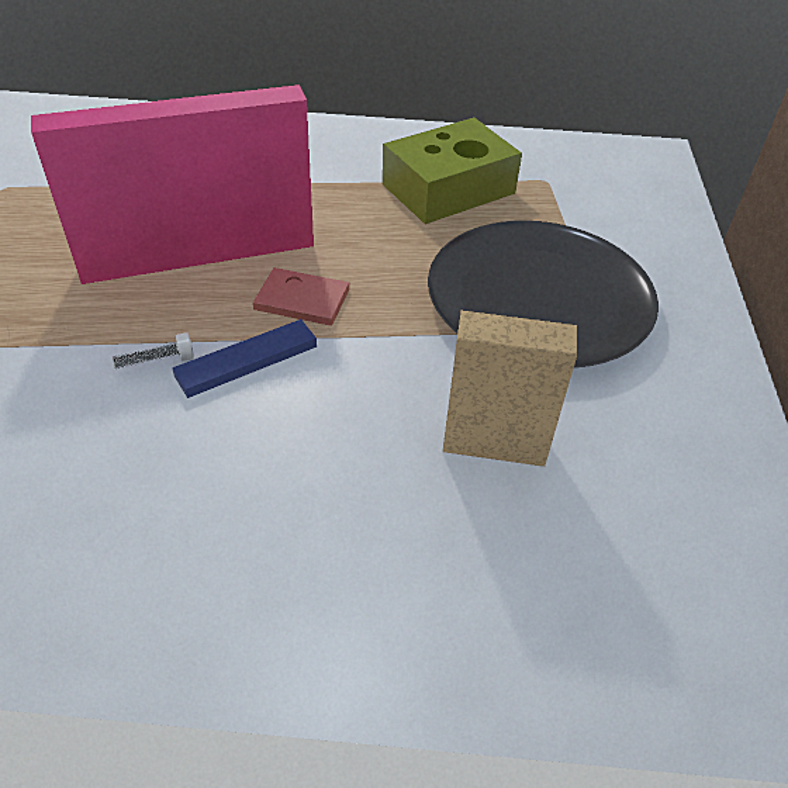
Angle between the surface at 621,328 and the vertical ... 74°
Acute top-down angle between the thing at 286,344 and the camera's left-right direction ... 32°
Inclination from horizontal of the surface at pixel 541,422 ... 90°
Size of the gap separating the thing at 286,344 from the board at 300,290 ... 1cm
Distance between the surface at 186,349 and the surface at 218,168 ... 17cm
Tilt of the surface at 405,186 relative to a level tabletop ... 90°
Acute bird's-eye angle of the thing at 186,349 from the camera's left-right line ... 21°
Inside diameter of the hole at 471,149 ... 4cm
